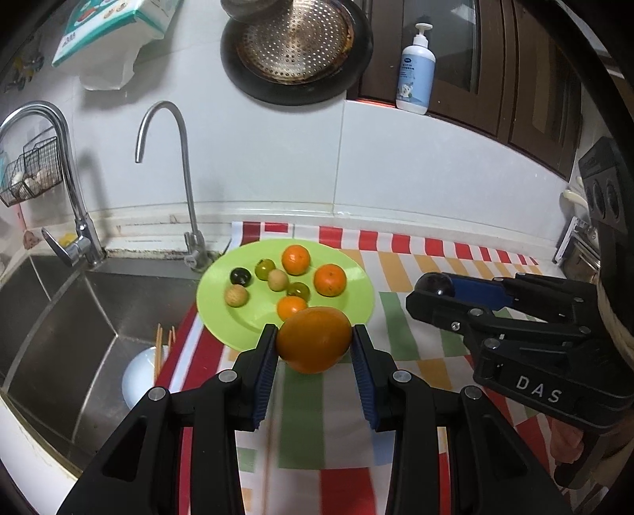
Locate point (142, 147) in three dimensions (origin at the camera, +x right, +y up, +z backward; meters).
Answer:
(-0.156, 0.110, -0.160)

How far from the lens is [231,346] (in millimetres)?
216

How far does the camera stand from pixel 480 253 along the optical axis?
439 mm

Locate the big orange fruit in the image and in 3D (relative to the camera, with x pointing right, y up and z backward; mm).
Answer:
(314, 339), at (0, -31, -103)

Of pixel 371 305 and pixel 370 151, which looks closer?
pixel 371 305

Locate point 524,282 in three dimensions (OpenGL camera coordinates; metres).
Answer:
(0.143, -0.009, -0.120)

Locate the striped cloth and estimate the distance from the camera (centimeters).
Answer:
[400,348], 25.0 centimeters

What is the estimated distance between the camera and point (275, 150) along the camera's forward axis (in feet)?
1.178

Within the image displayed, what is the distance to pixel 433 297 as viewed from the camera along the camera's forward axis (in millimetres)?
128

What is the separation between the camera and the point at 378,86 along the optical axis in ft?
1.130

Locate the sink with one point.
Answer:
[71, 316]

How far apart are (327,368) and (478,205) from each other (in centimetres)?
49.1

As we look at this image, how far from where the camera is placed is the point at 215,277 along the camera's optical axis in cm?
30.1

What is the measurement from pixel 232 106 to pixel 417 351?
1.424ft

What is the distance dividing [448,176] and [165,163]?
0.524 meters

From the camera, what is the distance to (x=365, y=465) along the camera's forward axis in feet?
0.481

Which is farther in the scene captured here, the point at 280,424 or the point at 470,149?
the point at 470,149

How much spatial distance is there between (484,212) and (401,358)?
0.397 metres

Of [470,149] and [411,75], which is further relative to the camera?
[470,149]

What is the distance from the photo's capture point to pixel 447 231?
433 millimetres
